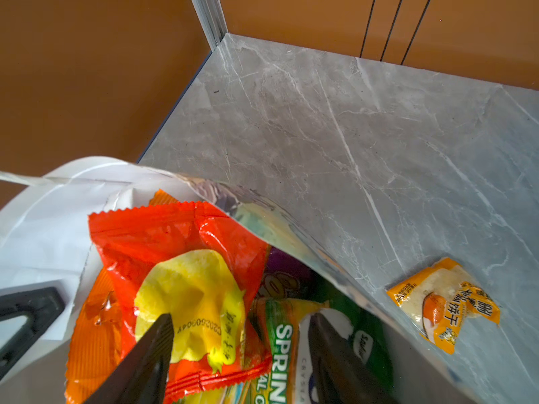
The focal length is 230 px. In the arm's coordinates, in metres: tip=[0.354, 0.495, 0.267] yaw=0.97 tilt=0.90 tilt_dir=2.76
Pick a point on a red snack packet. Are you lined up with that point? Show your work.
Red snack packet: pixel (138, 237)
Spot straight below the gripper: (289, 309)
Error right in the picture ≈ -0.048 m
Error up in the picture ≈ 0.035 m
Picture right, in the arm's axes = (cos(yaw), sin(yaw)) = (cos(0.97), sin(0.97)) = (0.565, 0.825)
Picture up, in the arm's axes = (-sin(yaw), cos(yaw)) = (-0.825, 0.565)
Move = error right × picture right + error up × picture up = -0.048 × (0.565, 0.825) + 0.035 × (-0.825, 0.565) = (-0.056, -0.020) m
Target = tip + move = (0.354, 0.495) + (-0.056, -0.020) = (0.298, 0.475) m
Distance to move = √((-0.056)² + (-0.020)²) = 0.059 m
Lined up (within 0.02 m)? 0.059 ≥ 0.02, so no
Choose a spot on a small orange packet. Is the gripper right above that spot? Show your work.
Small orange packet: pixel (439, 296)
Spot straight below the gripper: (289, 309)
Error right in the picture ≈ 0.170 m
Error up in the picture ≈ 0.014 m
Picture right, in the arm's axes = (cos(yaw), sin(yaw)) = (cos(0.97), sin(0.97)) = (0.565, 0.825)
Picture up, in the arm's axes = (-sin(yaw), cos(yaw)) = (-0.825, 0.565)
Move = error right × picture right + error up × picture up = 0.170 × (0.565, 0.825) + 0.014 × (-0.825, 0.565) = (0.084, 0.148) m
Target = tip + move = (0.354, 0.495) + (0.084, 0.148) = (0.438, 0.643) m
Distance to move = √(0.084² + 0.148²) = 0.170 m
Lined up (within 0.02 m)? 0.170 ≥ 0.02, so no
